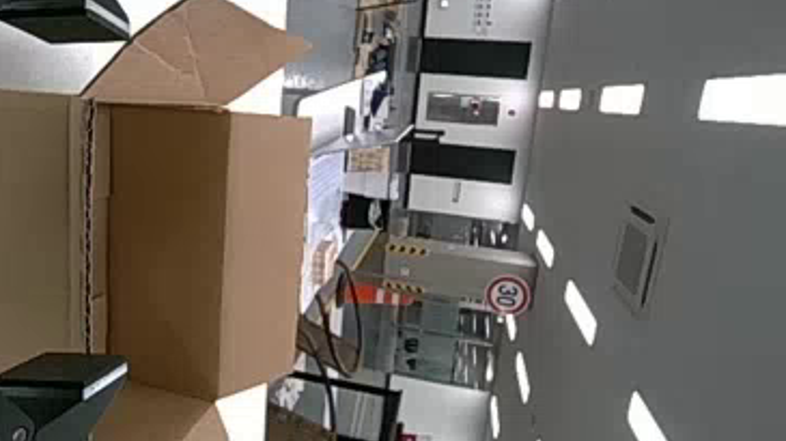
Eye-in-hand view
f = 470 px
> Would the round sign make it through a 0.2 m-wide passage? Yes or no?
No
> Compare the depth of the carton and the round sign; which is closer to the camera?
carton
